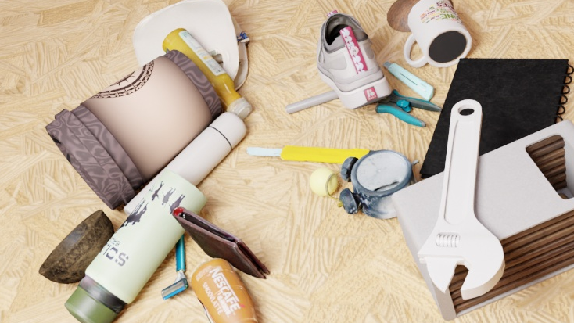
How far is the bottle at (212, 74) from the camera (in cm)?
118.3
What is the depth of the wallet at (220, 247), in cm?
94.7
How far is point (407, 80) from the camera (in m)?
1.107
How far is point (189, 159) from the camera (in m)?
1.069
